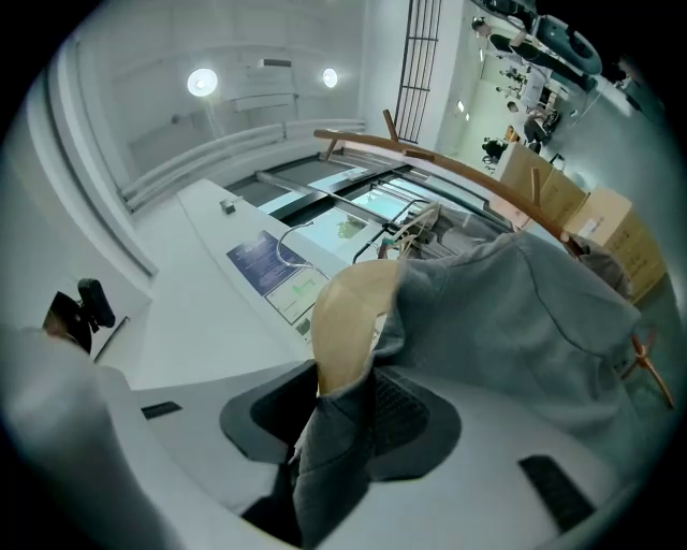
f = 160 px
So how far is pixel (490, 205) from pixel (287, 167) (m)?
3.89 m
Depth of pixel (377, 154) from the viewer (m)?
3.18 m
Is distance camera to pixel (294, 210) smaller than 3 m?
yes
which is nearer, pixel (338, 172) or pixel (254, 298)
pixel (254, 298)
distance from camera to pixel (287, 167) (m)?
2.64 m
